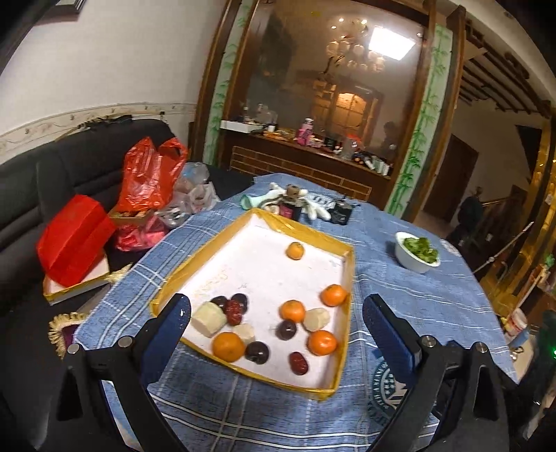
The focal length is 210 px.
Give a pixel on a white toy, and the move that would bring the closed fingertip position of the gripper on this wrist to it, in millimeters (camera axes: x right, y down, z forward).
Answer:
[316, 209], offset (101, -99, 415)

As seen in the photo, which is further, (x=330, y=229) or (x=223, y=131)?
(x=223, y=131)

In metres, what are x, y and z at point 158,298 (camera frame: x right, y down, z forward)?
(-0.133, 0.072, 0.206)

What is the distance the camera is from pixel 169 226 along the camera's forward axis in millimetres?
789

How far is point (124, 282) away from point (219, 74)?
168.7cm

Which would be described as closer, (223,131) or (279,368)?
(279,368)

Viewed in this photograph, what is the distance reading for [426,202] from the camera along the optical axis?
3.874 metres

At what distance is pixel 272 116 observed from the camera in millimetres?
1365

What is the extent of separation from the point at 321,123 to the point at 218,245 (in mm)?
1323

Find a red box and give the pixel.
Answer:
(72, 240)

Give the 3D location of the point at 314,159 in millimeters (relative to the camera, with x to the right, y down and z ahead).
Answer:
(231, -463, 1258)

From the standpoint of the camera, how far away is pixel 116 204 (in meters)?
0.689

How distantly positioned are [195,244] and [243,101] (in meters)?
1.454

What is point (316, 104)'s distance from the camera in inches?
50.28

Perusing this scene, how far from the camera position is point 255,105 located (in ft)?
4.606

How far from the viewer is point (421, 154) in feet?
3.834

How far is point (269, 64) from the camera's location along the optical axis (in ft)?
4.001

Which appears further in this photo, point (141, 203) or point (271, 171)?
point (271, 171)

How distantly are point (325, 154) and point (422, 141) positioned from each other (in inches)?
28.76

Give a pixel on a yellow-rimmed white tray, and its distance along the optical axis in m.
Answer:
(205, 257), 0.316 m
